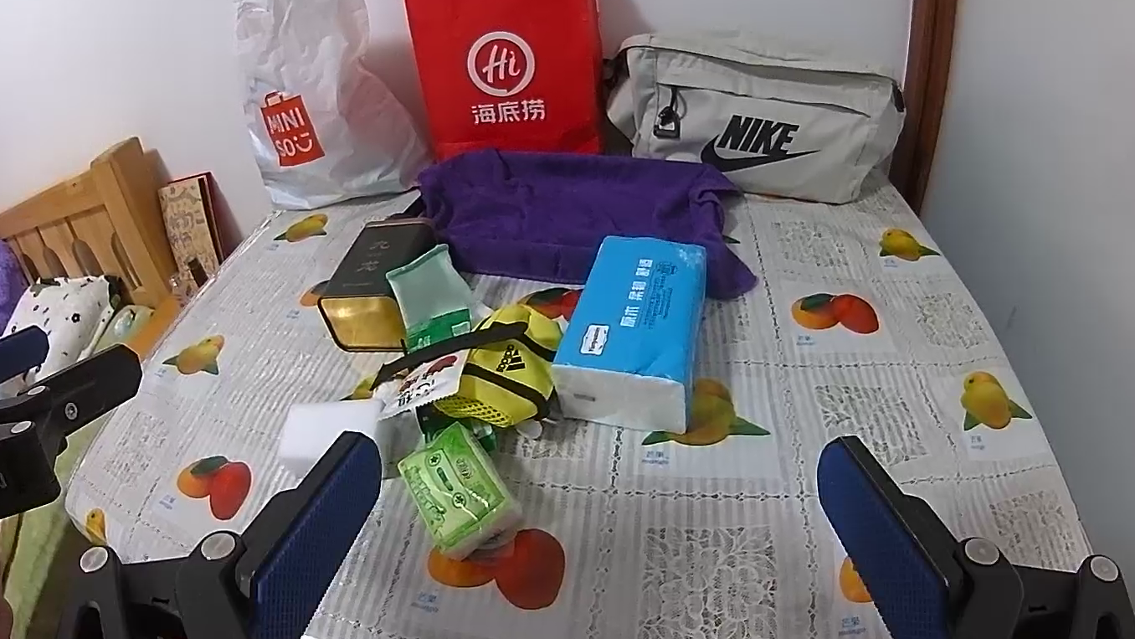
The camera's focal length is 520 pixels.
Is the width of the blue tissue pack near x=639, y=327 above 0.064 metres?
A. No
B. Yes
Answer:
B
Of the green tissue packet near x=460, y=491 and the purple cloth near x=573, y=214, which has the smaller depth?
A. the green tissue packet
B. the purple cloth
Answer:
A
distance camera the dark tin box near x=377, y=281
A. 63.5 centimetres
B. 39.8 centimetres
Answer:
B
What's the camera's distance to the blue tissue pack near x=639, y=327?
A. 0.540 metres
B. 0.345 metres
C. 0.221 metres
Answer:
B
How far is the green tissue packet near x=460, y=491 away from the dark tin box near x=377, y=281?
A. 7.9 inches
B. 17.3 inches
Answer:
A
